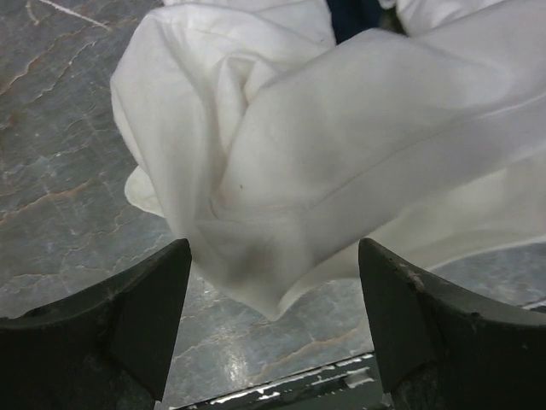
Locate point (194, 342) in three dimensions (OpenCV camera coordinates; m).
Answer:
(-0.063, 0.103, 0.248)

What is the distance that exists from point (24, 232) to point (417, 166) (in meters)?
0.275

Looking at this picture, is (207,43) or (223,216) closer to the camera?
(223,216)

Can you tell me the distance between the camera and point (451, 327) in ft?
0.230

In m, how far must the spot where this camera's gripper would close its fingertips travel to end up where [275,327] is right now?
0.125

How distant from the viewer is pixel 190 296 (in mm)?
249

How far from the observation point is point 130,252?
0.248m

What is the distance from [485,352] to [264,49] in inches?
6.58

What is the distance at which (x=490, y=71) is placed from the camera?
109mm

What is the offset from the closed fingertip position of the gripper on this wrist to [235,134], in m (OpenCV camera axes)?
(-0.018, -0.052, 0.007)

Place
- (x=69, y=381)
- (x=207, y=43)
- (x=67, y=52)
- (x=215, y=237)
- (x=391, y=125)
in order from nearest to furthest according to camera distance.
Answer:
(x=69, y=381) → (x=391, y=125) → (x=215, y=237) → (x=207, y=43) → (x=67, y=52)

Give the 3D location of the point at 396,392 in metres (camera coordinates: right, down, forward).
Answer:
(0.037, 0.059, 0.103)

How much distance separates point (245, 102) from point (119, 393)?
130 millimetres

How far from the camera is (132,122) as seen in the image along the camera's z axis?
6.18 inches

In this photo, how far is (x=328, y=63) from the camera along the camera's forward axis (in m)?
0.133

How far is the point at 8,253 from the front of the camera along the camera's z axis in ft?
0.808

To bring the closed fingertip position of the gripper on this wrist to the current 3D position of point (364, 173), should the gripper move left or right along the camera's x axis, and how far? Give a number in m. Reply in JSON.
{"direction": "right", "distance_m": 0.035}

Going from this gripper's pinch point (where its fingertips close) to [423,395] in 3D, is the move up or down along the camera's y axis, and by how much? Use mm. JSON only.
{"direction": "down", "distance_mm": 30}

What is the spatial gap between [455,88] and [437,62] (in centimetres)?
1.2

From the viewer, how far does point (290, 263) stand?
13.6cm

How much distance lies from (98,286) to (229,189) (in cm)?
7.2

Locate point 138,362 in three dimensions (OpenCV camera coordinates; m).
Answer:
(-0.039, 0.044, 0.093)

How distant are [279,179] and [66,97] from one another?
205 millimetres

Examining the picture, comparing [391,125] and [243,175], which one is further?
[243,175]

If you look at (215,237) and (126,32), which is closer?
(215,237)

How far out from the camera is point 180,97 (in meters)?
0.152

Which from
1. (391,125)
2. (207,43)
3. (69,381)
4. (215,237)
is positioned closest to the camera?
(69,381)
